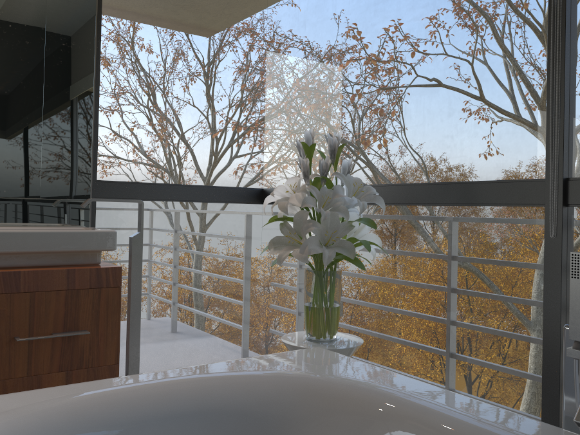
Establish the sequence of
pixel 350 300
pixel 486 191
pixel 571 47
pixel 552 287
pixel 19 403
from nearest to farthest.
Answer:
pixel 19 403, pixel 552 287, pixel 486 191, pixel 571 47, pixel 350 300

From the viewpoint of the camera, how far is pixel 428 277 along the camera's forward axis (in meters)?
38.1

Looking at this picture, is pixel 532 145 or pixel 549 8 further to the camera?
pixel 532 145

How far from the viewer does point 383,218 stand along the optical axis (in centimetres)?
664

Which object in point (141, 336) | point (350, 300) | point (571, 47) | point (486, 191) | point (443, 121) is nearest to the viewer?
point (486, 191)

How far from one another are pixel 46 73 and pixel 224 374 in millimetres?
1783

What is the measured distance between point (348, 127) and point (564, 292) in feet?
11.1

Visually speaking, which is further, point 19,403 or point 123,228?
point 123,228

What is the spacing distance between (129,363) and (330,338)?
103 centimetres

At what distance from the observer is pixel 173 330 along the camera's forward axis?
867cm

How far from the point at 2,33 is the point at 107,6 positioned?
6.59m

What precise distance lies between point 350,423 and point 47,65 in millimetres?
2118

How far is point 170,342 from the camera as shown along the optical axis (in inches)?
323

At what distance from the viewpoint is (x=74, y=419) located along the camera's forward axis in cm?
131

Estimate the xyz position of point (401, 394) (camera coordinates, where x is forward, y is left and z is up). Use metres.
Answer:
(1.44, -0.28, -0.44)

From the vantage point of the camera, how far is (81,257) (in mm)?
2390

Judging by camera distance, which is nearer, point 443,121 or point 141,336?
point 443,121

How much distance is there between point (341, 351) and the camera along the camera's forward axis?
6.58 feet

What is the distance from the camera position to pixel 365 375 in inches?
62.5

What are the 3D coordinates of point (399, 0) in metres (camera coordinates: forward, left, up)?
(4.73, -0.92, 1.82)

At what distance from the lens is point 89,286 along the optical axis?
2.30 m

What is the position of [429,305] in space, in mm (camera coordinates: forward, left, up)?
(34976, -8556, -5374)

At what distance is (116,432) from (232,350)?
720 cm
